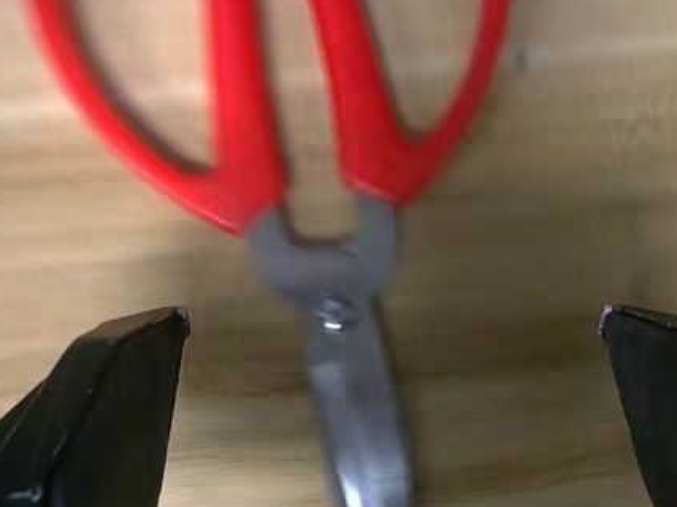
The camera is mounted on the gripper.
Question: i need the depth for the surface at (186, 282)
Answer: I'd estimate 11 centimeters.

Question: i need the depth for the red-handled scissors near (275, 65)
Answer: I'd estimate 12 centimeters.

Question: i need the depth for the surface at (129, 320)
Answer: I'd estimate 9 centimeters.

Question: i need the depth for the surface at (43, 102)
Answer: I'd estimate 12 centimeters.

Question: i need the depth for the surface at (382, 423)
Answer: I'd estimate 11 centimeters.

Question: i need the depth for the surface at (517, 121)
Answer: I'd estimate 12 centimeters.

